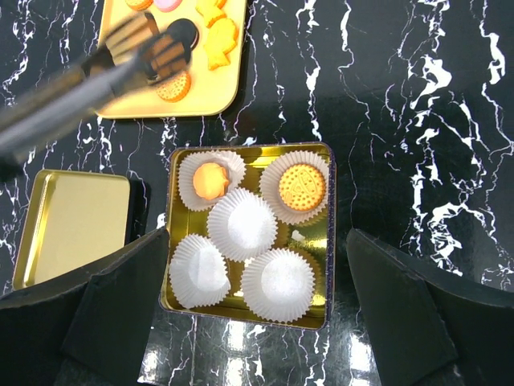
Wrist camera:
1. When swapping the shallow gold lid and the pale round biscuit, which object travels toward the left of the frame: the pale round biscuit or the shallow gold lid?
The pale round biscuit.
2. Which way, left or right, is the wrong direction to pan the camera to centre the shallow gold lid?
Right.
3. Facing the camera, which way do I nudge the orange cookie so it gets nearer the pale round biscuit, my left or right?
Left.
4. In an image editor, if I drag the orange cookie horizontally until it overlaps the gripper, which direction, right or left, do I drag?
Right.
